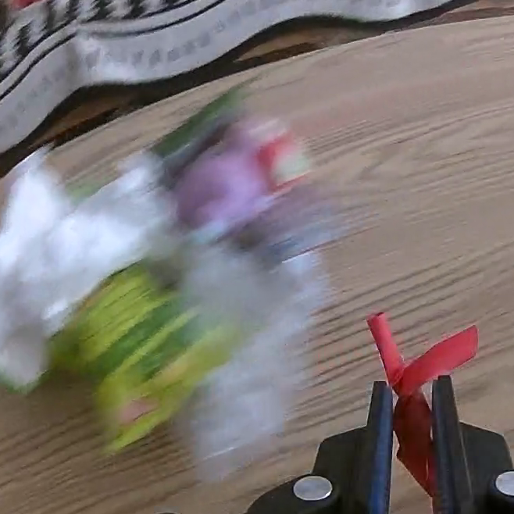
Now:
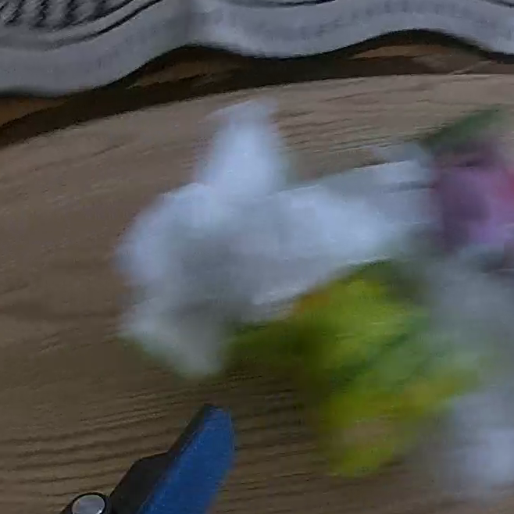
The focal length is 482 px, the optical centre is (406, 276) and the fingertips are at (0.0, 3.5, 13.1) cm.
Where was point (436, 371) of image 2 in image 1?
[185, 347]
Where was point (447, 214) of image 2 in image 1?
[183, 203]
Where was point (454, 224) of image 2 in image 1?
[192, 210]
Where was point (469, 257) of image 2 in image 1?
[208, 238]
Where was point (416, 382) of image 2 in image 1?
[168, 360]
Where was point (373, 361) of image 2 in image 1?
[126, 349]
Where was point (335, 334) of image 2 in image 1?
[88, 333]
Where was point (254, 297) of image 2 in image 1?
[43, 314]
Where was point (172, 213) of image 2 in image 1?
out of view
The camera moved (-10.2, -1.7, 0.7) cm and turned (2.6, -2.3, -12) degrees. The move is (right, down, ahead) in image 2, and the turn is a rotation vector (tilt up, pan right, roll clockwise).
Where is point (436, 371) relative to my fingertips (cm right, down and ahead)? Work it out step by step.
Same point in image 1: (185, 347)
Lens distortion: too large to triangulate
Depth ~ 18.0 cm
Right of the camera = (x - centre x) * depth / focal length = (436 - 406) * 18.0 / 482 = 1.1 cm
Down from the camera = (y - centre y) * depth / focal length = (371 - 276) * 18.0 / 482 = 3.5 cm
Offset = (right, down, depth) - fingertips = (1.1, 3.5, 18.0) - (0.0, 3.5, 13.1) = (1.1, 0.0, 4.9) cm
Between the fingers? no
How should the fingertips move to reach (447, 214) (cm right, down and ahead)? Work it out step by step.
Same point in image 1: (183, 203)
Lens distortion: too large to triangulate
Depth ~ 20.2 cm
Right of the camera = (x - centre x) * depth / focal length = (447 - 406) * 20.2 / 482 = 1.7 cm
Down from the camera = (y - centre y) * depth / focal length = (214 - 276) * 20.2 / 482 = -2.6 cm
Offset = (right, down, depth) - fingertips = (1.7, -2.6, 20.2) - (0.0, 3.5, 13.1) = (1.7, -6.1, 7.1) cm
Between the fingers? no
